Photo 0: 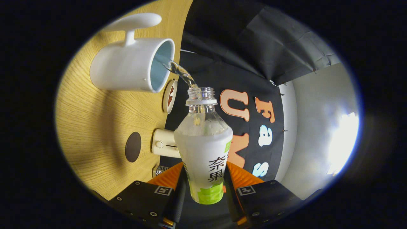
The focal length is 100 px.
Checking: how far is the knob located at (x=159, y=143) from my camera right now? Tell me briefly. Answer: 35.6 cm.
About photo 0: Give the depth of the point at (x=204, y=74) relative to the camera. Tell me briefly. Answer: Around 80.7 cm.
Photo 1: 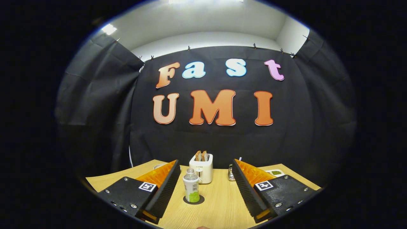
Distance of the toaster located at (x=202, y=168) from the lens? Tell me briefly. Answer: Around 44.7 cm.
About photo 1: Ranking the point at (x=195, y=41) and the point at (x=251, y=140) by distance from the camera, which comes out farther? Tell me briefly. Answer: The point at (x=195, y=41), I'd say.
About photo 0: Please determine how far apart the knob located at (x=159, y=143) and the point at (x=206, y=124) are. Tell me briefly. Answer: Approximately 33.8 cm.
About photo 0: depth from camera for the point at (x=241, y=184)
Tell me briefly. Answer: 7.8 cm.
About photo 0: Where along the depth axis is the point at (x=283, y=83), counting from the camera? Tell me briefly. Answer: Looks like 107.5 cm.
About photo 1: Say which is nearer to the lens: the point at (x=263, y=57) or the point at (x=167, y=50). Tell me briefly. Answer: The point at (x=263, y=57) is closer.
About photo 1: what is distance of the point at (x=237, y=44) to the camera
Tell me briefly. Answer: The depth is 87.5 cm.
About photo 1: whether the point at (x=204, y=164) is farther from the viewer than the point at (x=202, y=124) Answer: no
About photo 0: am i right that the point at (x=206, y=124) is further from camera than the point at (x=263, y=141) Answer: no
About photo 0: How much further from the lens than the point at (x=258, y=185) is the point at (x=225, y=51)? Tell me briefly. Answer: Close to 68.5 cm.
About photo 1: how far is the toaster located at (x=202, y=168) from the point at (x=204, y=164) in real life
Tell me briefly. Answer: Somewhere around 2.8 cm.
